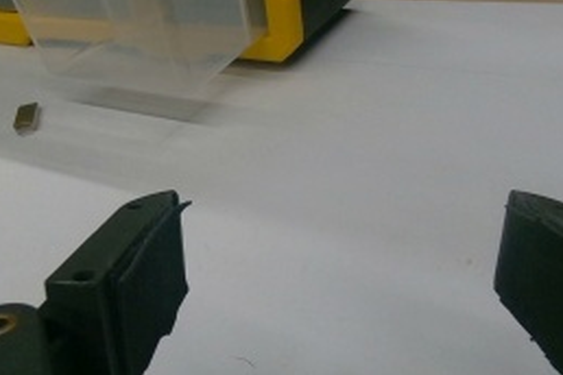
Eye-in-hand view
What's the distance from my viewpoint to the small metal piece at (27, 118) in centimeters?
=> 29.7 centimeters
